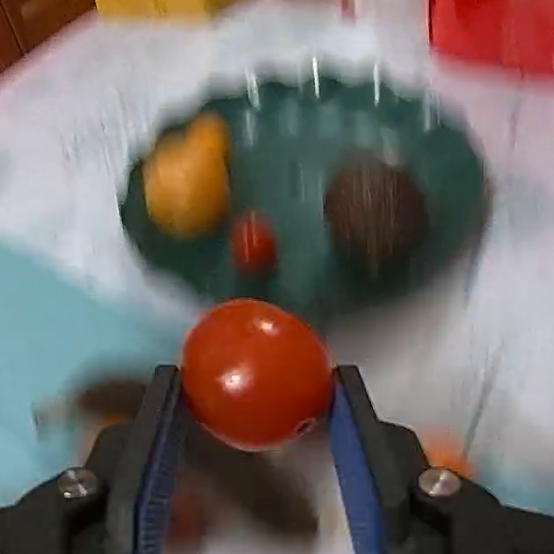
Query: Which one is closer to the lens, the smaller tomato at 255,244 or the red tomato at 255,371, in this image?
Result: The red tomato is closest.
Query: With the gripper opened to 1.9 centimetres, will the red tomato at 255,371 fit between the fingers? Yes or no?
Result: No
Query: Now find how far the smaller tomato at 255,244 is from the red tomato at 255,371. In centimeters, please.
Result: Best guess: 20.0 centimetres.
